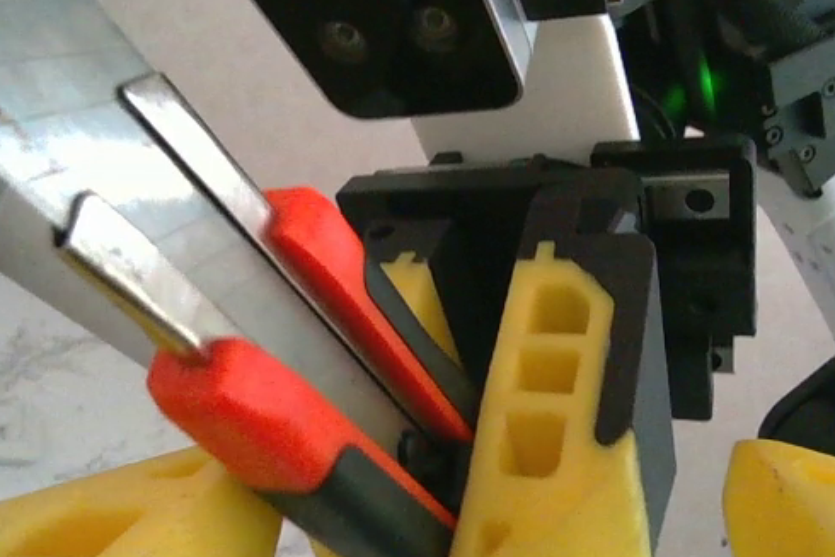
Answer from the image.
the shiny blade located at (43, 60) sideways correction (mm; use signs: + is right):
-35
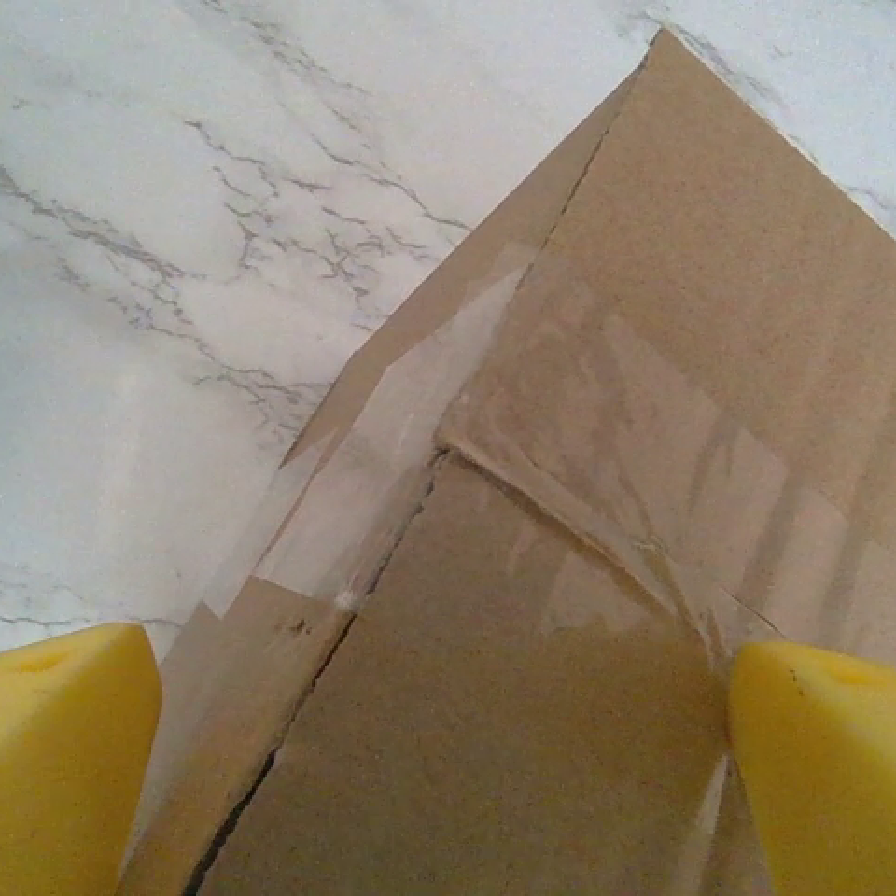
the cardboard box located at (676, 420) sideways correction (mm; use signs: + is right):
28
